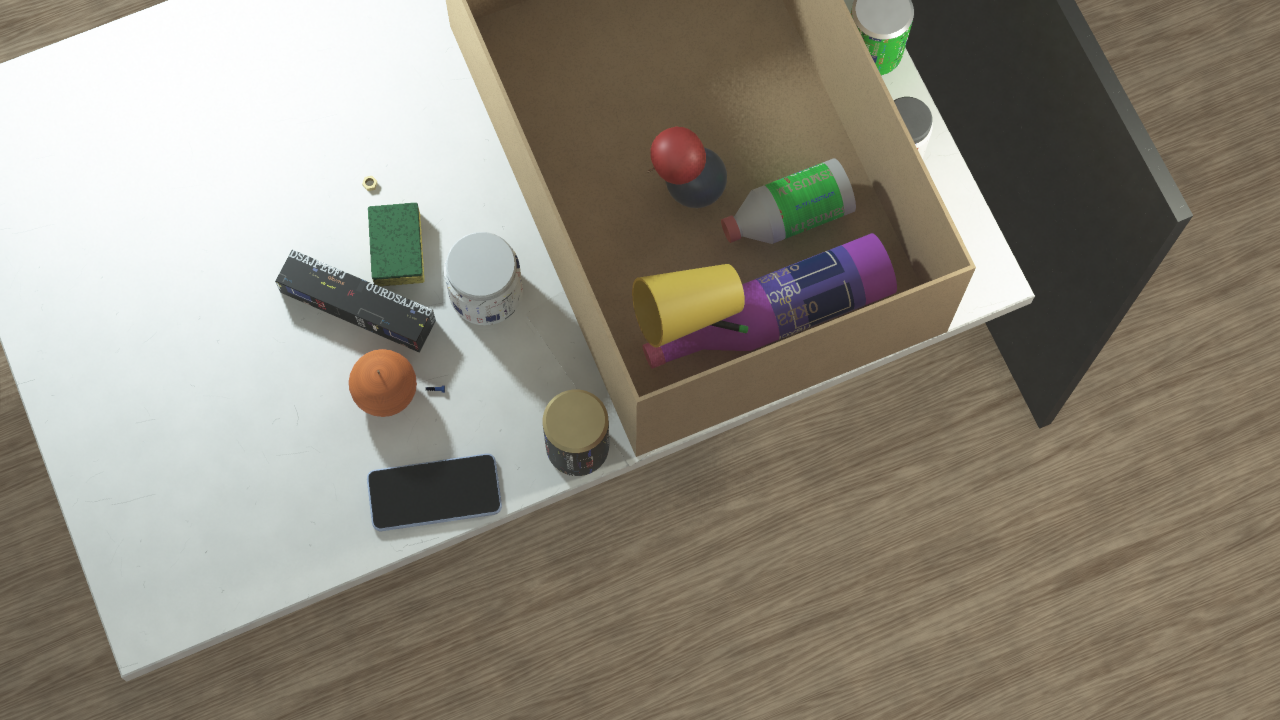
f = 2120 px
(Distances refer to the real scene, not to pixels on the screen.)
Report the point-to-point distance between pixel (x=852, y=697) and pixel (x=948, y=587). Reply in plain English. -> My estimate is 0.22 m.
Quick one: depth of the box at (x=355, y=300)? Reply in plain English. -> 2.48 m or so.
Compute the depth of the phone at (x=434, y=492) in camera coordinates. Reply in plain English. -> It's 2.44 m away.
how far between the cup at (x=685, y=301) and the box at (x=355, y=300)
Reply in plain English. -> It's about 0.41 m.
